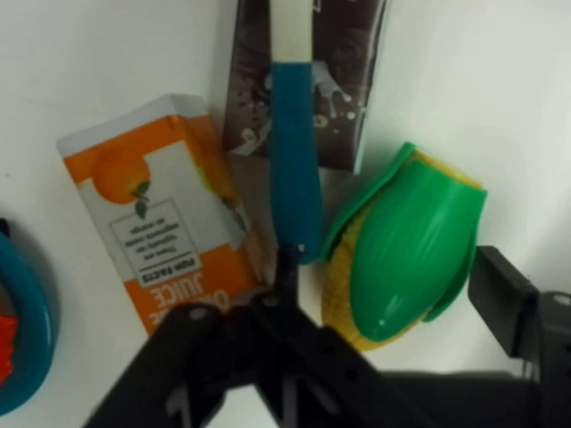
point 380,321 camera distance:
13.2 centimetres
point 151,354 camera distance:
10.1 centimetres
point 510,28 camera distance:
15.7 centimetres
point 125,379 camera distance:
9.4 centimetres
point 530,219 camera distance:
17.2 centimetres
point 94,331 camera distance:
19.7 centimetres
camera-to-point 20,123 distance:
17.7 centimetres
